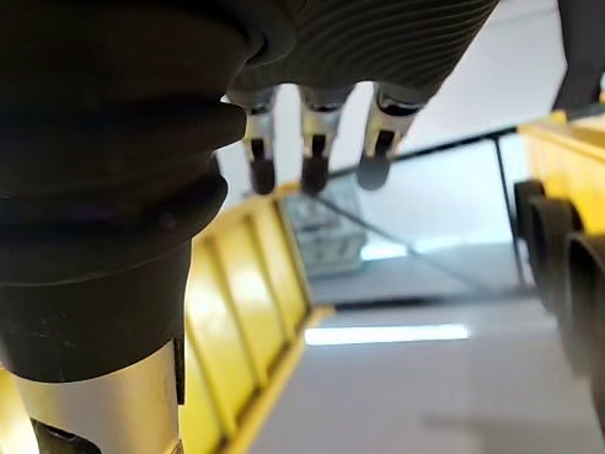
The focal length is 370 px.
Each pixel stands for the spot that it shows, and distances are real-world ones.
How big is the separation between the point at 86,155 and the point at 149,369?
4.1cm

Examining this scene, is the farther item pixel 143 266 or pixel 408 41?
pixel 408 41

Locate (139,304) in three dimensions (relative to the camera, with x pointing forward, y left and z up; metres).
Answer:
(0.058, 0.026, -0.013)

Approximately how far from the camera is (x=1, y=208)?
0.151 feet

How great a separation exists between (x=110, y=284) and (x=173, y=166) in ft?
0.07

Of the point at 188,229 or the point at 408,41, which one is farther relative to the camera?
the point at 408,41

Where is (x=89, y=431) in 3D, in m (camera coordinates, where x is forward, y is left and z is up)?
(0.062, 0.037, -0.036)

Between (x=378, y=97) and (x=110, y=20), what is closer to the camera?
(x=110, y=20)

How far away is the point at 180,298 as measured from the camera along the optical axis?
6.5cm

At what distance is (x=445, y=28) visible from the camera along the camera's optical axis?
0.257 feet

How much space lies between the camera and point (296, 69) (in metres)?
0.09

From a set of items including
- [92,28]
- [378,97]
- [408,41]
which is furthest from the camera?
[378,97]

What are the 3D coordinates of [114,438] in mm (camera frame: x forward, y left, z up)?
(65, 34, -39)

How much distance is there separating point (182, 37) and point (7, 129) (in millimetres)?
24

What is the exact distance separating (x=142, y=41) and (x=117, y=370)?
0.05 meters

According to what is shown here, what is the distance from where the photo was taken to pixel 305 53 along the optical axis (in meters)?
0.08

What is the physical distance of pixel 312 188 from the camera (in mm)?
190

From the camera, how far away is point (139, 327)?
6.0 cm

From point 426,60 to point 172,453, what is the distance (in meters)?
0.10

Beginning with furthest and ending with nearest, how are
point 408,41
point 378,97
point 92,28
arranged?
point 378,97
point 408,41
point 92,28

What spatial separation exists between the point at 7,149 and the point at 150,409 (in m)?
0.05

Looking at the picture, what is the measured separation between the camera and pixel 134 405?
65mm

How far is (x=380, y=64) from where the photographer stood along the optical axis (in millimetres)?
85
